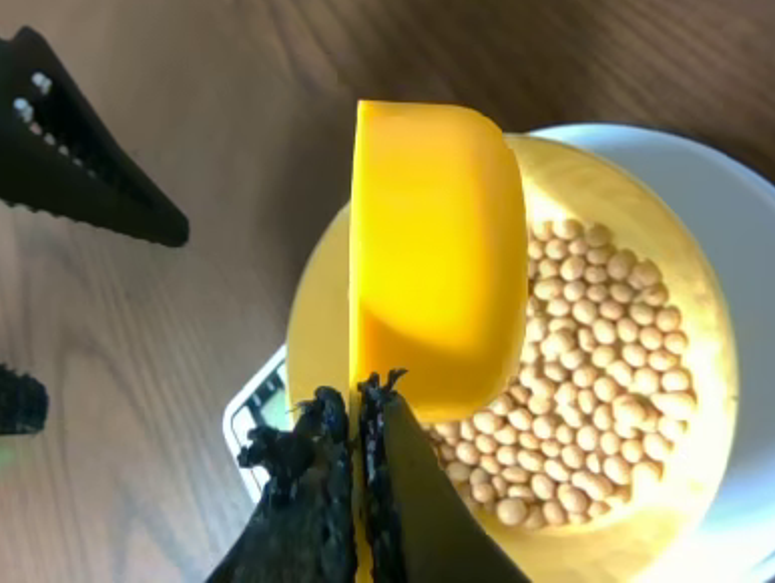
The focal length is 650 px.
Would the horizontal pixel coordinate of the centre be larger than that of the bowl at pixel (579,187)? No.
After spinning the image a full circle, would the bowl at pixel (579,187) lie left or right of centre? Right.
